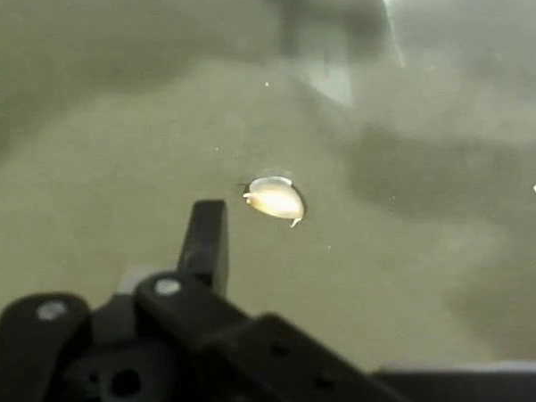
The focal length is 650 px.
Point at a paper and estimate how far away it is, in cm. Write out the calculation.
Pixel: (278, 200)
Opposite edges: (248, 183), (306, 210)
Size in pixels = sqrt((306 - 248)**2 + (210 - 183)**2) = 64 px
Real size ~ 3.3 cm
Distance from the camera = focal length * real size / size in pixels = 650 * 3.3 / 64 = 33.5 cm
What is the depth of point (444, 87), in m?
0.302
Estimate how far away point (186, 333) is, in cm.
10.2
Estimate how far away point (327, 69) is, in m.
0.300
